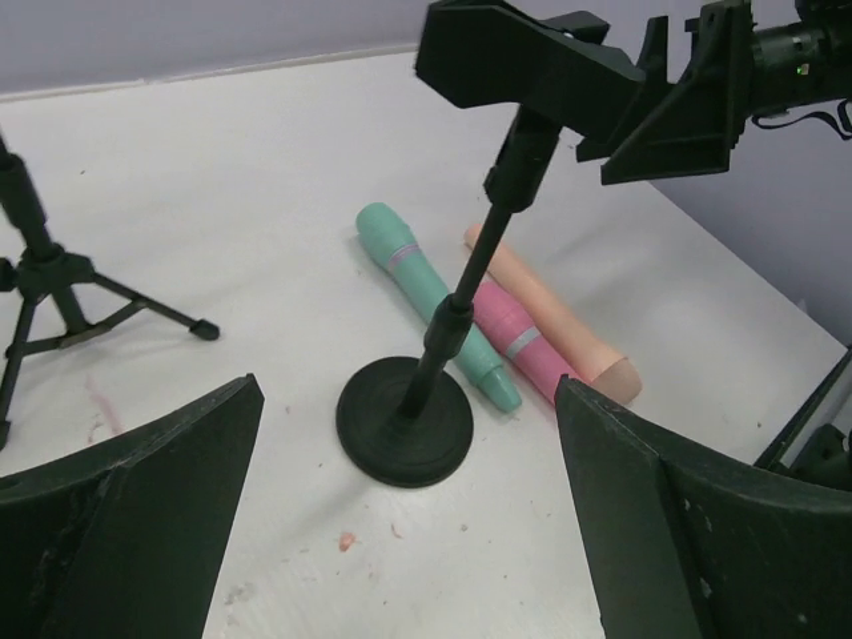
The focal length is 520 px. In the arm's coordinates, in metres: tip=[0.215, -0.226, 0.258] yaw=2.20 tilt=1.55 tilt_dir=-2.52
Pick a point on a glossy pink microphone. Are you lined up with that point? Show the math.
Glossy pink microphone: pixel (501, 318)
Spot straight below the gripper: (326, 586)
Offset right in the image ~ 0.123 m
Offset up in the image ~ 0.213 m
Image right, in the arm's axes = (cos(yaw), sin(yaw)) = (cos(2.20), sin(2.20)) = (-0.589, 0.808)
Image up, in the arm's axes = (-sin(yaw), cos(yaw)) = (-0.808, -0.589)
Move = offset right * image right + offset up * image up = 0.123 * (-0.589, 0.808) + 0.213 * (-0.808, -0.589) = (-0.245, -0.026) m
New position = tip + move = (0.215, -0.226) + (-0.245, -0.026) = (-0.030, -0.252) m
Length of the move = sqrt((-0.245)**2 + (-0.026)**2) = 0.246 m
Lined up (within 0.02 m)? 0.246 >= 0.02, so no
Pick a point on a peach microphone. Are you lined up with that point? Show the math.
Peach microphone: pixel (602, 366)
Spot straight below the gripper: (326, 586)
Offset right in the image ~ 0.212 m
Offset up in the image ~ 0.175 m
Image right, in the arm's axes = (cos(yaw), sin(yaw)) = (cos(2.20), sin(2.20)) = (-0.589, 0.808)
Image up, in the arm's axes = (-sin(yaw), cos(yaw)) = (-0.808, -0.589)
Move = offset right * image right + offset up * image up = 0.212 * (-0.589, 0.808) + 0.175 * (-0.808, -0.589) = (-0.266, 0.068) m
New position = tip + move = (0.215, -0.226) + (-0.266, 0.068) = (-0.051, -0.158) m
Length of the move = sqrt((-0.266)**2 + 0.068**2) = 0.275 m
Lined up (within 0.02 m)? 0.275 >= 0.02, so no
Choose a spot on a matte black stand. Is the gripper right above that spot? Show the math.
Matte black stand: pixel (45, 273)
Spot straight below the gripper: (326, 586)
Offset right in the image ~ -0.194 m
Offset up in the image ~ 0.141 m
Image right, in the arm's axes = (cos(yaw), sin(yaw)) = (cos(2.20), sin(2.20)) = (-0.589, 0.808)
Image up, in the arm's axes = (-sin(yaw), cos(yaw)) = (-0.808, -0.589)
Move = offset right * image right + offset up * image up = -0.194 * (-0.589, 0.808) + 0.141 * (-0.808, -0.589) = (0.000, -0.240) m
New position = tip + move = (0.215, -0.226) + (0.000, -0.240) = (0.215, -0.466) m
Length of the move = sqrt(0.000**2 + (-0.240)**2) = 0.240 m
Lined up (within 0.02 m)? 0.240 >= 0.02, so no
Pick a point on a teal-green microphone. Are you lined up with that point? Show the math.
Teal-green microphone: pixel (389, 240)
Spot straight below the gripper: (326, 586)
Offset right in the image ~ 0.020 m
Offset up in the image ~ 0.285 m
Image right, in the arm's axes = (cos(yaw), sin(yaw)) = (cos(2.20), sin(2.20)) = (-0.589, 0.808)
Image up, in the arm's axes = (-sin(yaw), cos(yaw)) = (-0.808, -0.589)
Move = offset right * image right + offset up * image up = 0.020 * (-0.589, 0.808) + 0.285 * (-0.808, -0.589) = (-0.242, -0.152) m
New position = tip + move = (0.215, -0.226) + (-0.242, -0.152) = (-0.027, -0.378) m
Length of the move = sqrt((-0.242)**2 + (-0.152)**2) = 0.286 m
Lined up (within 0.02 m)? 0.286 >= 0.02, so no
